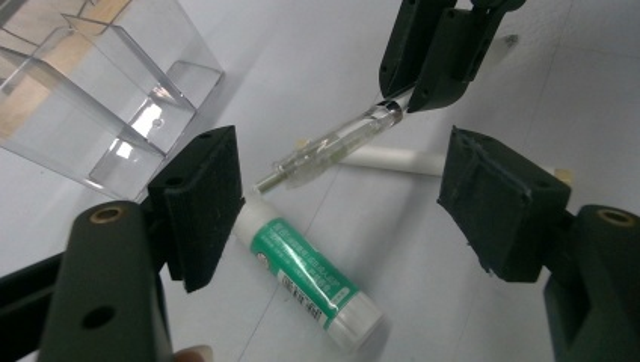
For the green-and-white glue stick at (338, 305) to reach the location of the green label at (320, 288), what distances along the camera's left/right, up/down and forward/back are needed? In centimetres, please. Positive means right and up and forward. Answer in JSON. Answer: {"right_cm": -0.8, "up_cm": 0.6, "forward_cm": 0.5}
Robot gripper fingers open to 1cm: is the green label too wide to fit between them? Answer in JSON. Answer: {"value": true}
